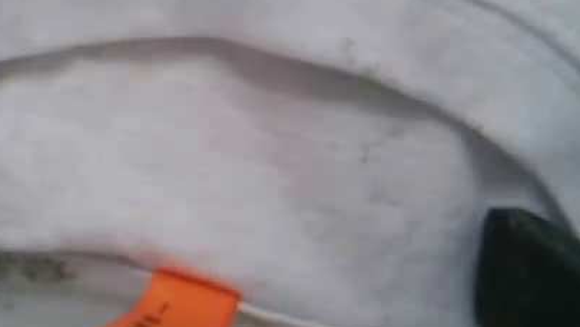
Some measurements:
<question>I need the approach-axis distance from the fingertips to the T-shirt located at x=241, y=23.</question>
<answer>About 0.6 cm.</answer>
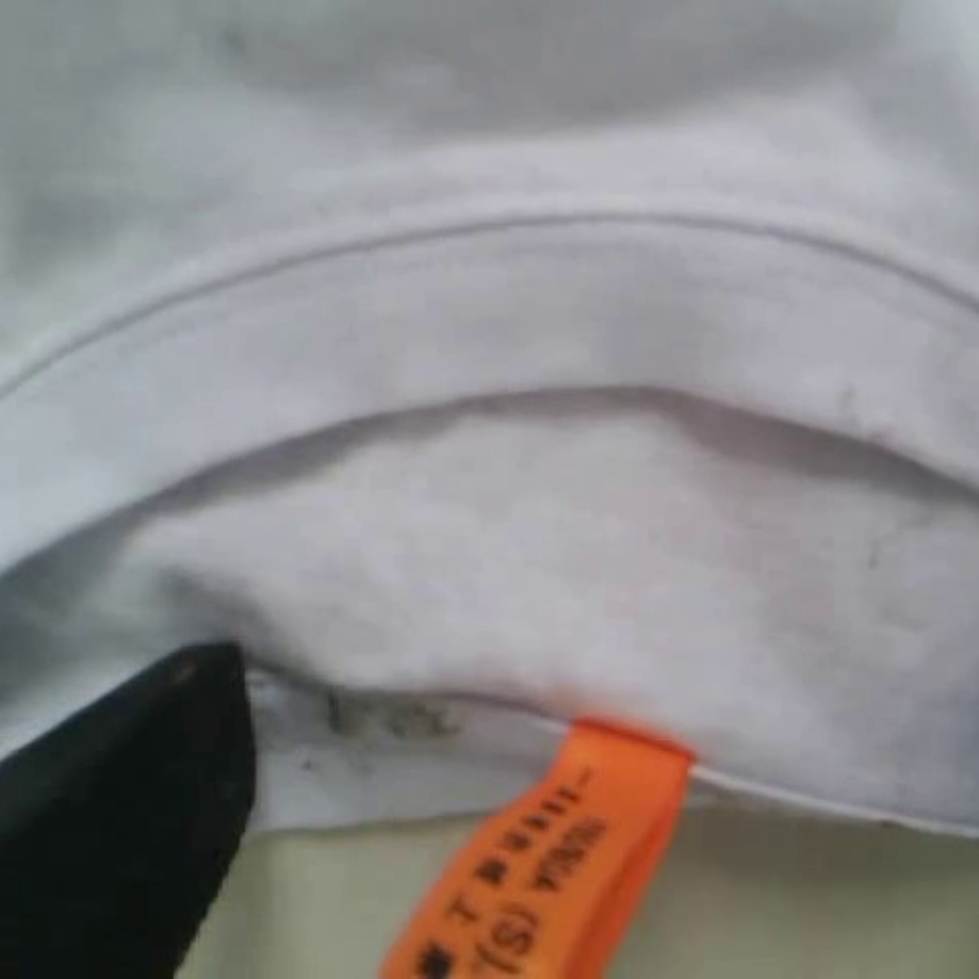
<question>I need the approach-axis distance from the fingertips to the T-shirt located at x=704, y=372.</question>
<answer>About 0.5 cm.</answer>
